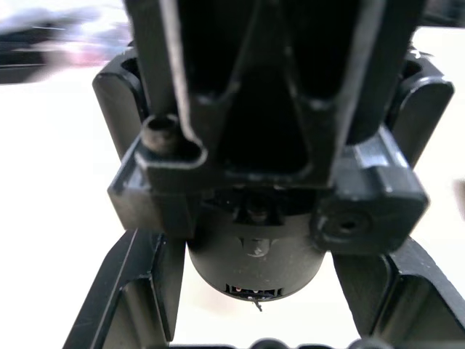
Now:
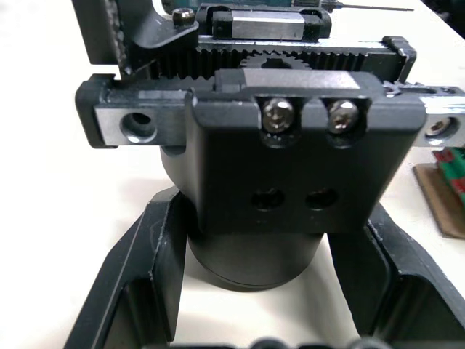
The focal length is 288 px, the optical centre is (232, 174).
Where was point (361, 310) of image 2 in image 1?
on the gripper
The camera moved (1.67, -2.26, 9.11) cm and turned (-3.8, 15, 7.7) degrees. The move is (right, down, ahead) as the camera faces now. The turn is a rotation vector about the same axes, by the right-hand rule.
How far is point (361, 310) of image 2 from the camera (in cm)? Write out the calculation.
In image 1: it moves with the camera, so can't triangulate
Estimated depth: about 6.9 cm
